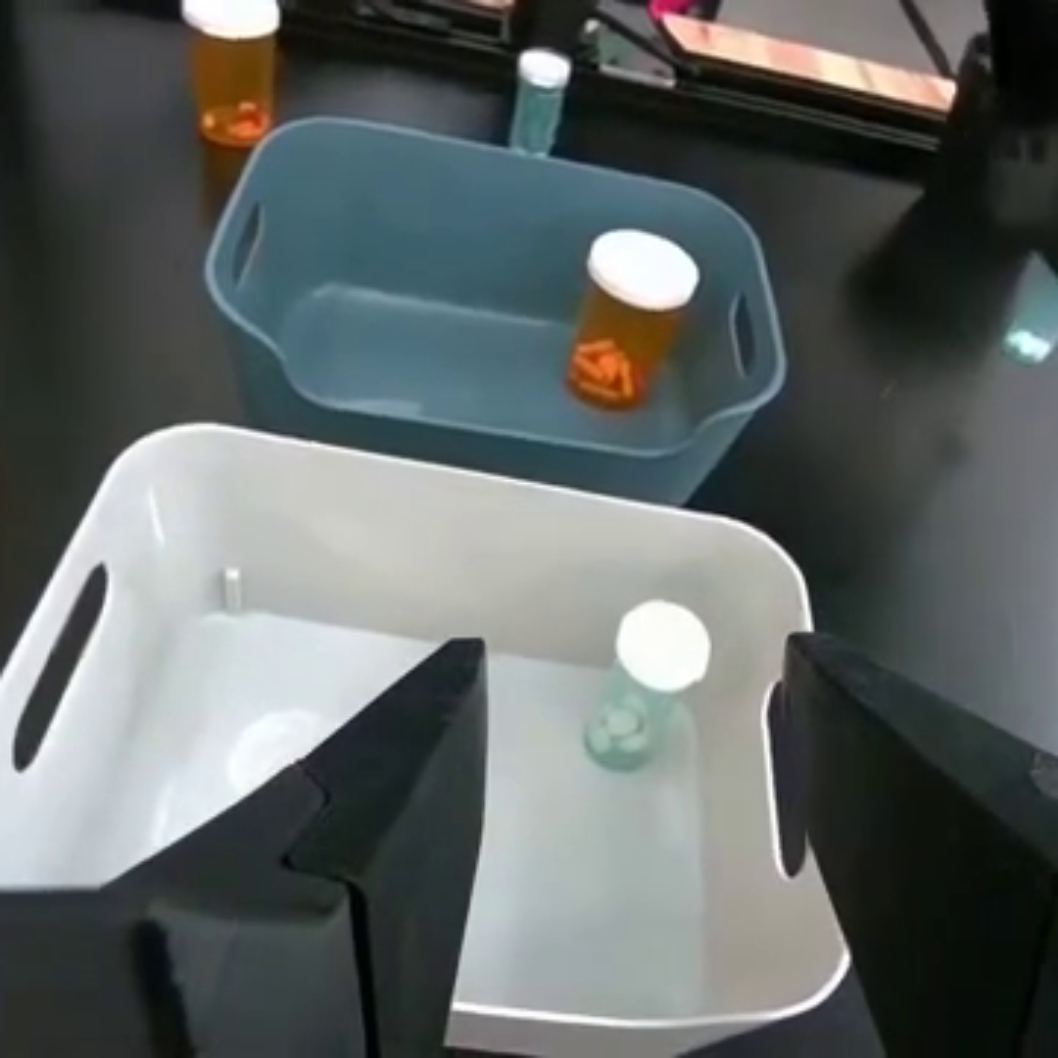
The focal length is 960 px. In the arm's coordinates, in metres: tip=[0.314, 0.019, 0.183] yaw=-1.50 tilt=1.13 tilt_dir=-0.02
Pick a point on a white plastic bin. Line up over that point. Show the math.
White plastic bin: pixel (160, 589)
Going straight down, the gripper lands at: (500, 1017)
Gap right in the picture ≈ -0.105 m
Gap up in the picture ≈ 0.118 m
Picture right, in the arm's axes = (cos(yaw), sin(yaw)) = (cos(-1.50), sin(-1.50)) = (0.071, -0.997)
Picture up, in the arm's axes = (-sin(yaw), cos(yaw)) = (0.997, 0.071)
Move = gap right × picture right + gap up × picture up = -0.105 × (0.071, -0.997) + 0.118 × (0.997, 0.071) = (0.110, 0.113) m
New position = tip + move = (0.314, 0.019) + (0.110, 0.113) = (0.424, 0.132) m
Length of the move = √(0.110² + 0.113²) = 0.158 m
Already lined up (within 0.02 m)? 0.158 ≥ 0.02, so no
